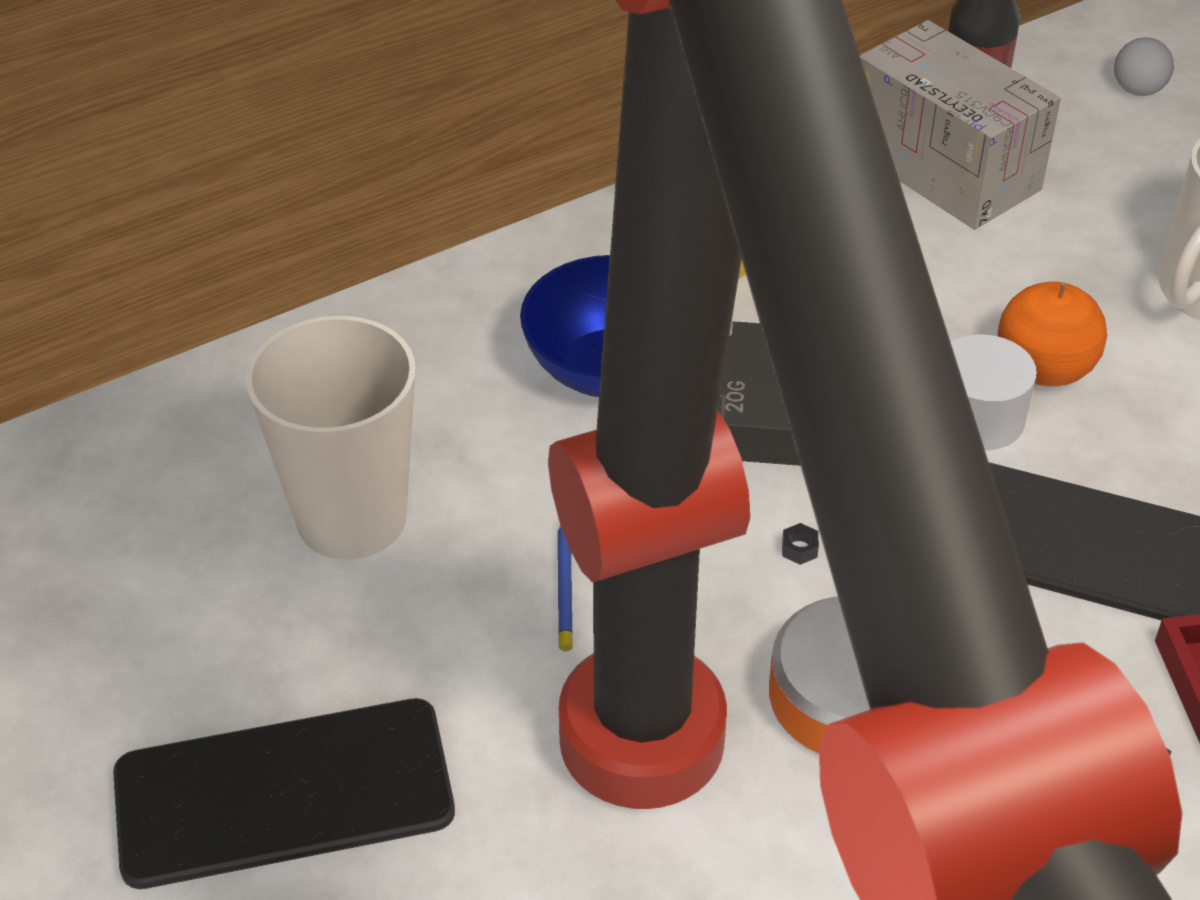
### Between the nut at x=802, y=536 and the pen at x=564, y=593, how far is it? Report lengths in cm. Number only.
14

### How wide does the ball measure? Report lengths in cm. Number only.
4

